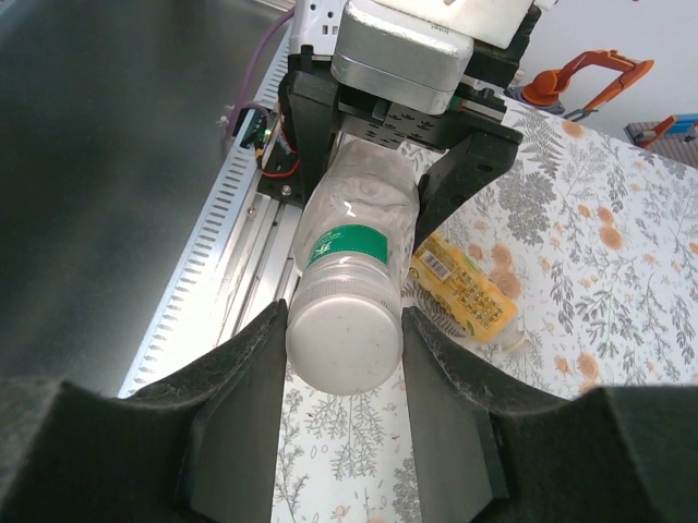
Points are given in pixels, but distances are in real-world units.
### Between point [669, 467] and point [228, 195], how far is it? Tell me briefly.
52.4 cm or so.

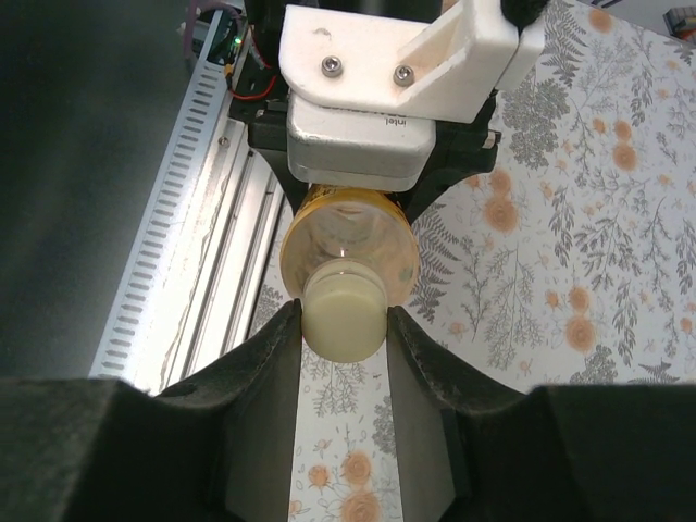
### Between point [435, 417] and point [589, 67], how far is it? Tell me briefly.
69.6 cm or so.

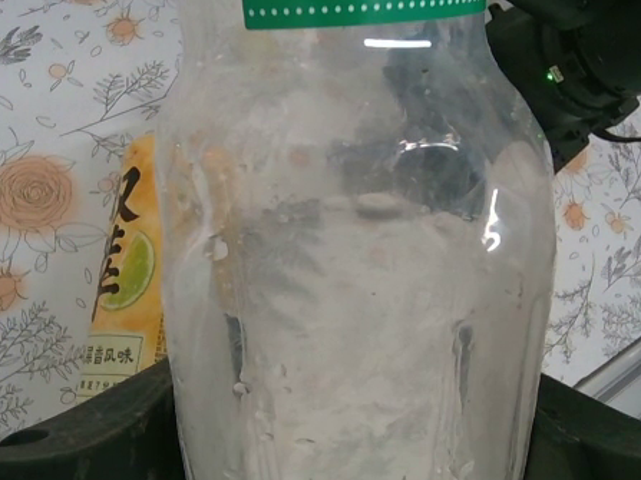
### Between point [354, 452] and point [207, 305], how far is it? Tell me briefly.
2.9 cm or so.

